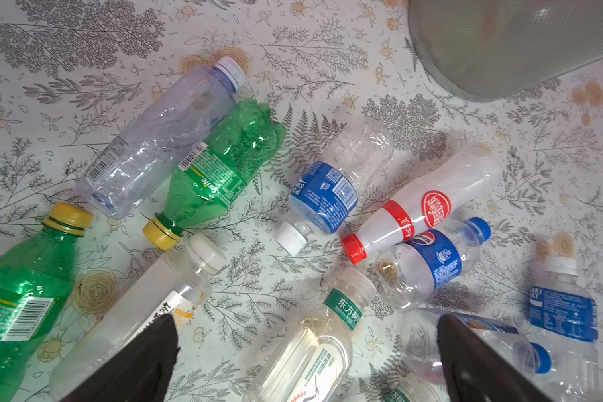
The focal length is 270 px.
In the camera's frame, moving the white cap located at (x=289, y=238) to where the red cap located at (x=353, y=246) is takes 0.069 m right, 0.016 m down and 0.035 m forward.
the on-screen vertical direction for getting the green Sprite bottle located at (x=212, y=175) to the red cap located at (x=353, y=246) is down
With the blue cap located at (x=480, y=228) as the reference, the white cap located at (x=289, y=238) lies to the left in the picture.
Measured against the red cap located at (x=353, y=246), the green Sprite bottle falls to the left in the image.
